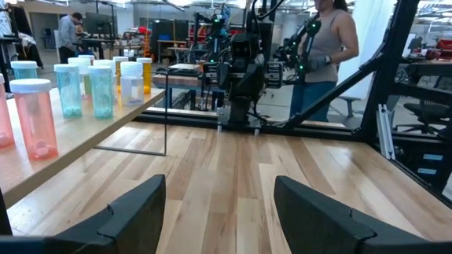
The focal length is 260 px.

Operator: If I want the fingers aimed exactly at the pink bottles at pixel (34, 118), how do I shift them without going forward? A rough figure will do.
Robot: 144 mm to the left, then 6 mm up.
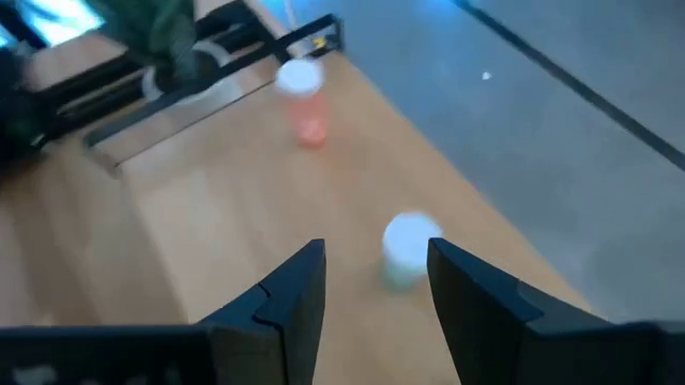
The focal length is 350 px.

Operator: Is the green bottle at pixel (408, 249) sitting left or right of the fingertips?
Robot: Right.
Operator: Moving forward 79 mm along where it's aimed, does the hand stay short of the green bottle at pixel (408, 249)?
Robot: Nope.
